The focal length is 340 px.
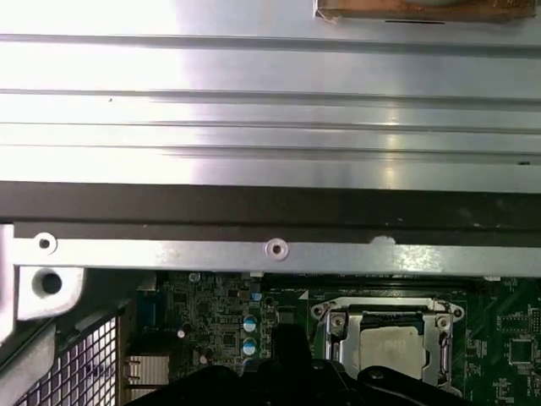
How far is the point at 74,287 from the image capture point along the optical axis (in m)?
0.074

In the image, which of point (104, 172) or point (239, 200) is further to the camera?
point (104, 172)

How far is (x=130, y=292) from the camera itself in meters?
0.153

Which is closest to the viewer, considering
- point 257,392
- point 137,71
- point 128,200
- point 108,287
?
point 128,200

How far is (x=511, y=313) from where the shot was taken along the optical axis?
22.4 centimetres

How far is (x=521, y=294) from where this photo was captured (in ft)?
0.735

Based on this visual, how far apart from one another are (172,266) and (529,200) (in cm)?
7.8

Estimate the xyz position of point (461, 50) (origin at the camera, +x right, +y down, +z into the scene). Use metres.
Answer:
(0.144, -0.116, 0.246)

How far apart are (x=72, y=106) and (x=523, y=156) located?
1.121ft

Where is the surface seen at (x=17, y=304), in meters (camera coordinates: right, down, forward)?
(-0.056, 0.022, 0.074)

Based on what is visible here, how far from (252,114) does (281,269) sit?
0.194 metres

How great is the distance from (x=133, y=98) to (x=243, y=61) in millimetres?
85

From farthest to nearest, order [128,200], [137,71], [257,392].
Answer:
[137,71] → [257,392] → [128,200]

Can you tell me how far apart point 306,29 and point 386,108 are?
3.26 inches

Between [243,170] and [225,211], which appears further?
[243,170]

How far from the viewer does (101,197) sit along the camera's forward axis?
0.231 feet

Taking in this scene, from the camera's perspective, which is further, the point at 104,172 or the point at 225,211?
the point at 104,172

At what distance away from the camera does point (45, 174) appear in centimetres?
24.3

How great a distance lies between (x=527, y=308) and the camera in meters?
0.224

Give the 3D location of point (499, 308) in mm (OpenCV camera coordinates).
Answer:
(155, 69, 224)

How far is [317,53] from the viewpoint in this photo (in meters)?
0.244

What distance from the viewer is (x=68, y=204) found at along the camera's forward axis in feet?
0.231
